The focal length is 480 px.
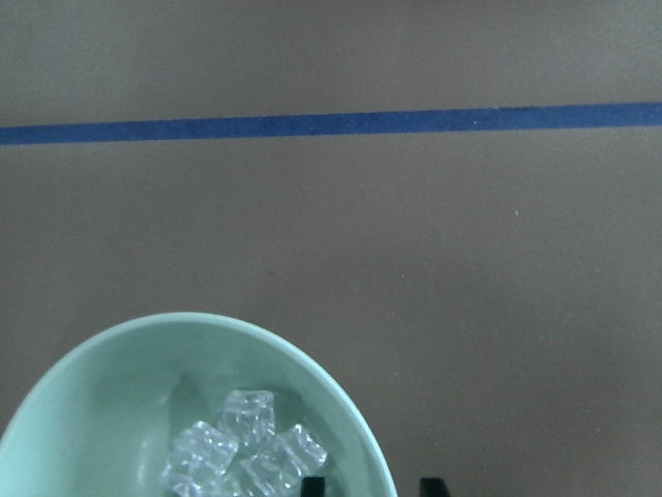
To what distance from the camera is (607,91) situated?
193 mm

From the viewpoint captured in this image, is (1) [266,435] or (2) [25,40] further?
(2) [25,40]

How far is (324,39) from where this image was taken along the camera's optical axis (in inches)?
8.67

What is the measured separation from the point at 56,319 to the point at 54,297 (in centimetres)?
1.0

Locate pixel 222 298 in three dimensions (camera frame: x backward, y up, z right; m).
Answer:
(-0.208, -0.023, -0.048)

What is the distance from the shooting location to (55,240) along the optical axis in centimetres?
22.8

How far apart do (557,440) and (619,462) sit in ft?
0.071

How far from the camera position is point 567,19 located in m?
0.201

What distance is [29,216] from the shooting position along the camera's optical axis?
233 mm

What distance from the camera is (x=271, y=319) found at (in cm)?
20.2

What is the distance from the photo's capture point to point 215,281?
8.27 inches

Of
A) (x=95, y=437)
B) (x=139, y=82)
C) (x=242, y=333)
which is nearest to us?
(x=242, y=333)

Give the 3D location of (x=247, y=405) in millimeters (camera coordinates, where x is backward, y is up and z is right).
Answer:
(-187, -62, -33)

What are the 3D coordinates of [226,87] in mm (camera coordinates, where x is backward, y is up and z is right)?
(-226, 75, -50)

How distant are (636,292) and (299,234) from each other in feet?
0.436

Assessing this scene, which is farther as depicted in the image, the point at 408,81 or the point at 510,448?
the point at 408,81

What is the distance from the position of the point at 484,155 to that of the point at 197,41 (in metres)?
0.147

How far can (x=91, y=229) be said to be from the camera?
0.226m

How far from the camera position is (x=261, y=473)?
0.183 meters

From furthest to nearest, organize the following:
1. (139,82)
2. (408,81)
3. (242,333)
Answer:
(139,82)
(408,81)
(242,333)

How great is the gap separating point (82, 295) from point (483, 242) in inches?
7.09

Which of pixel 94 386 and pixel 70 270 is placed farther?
pixel 70 270

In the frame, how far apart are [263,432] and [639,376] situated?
141 mm
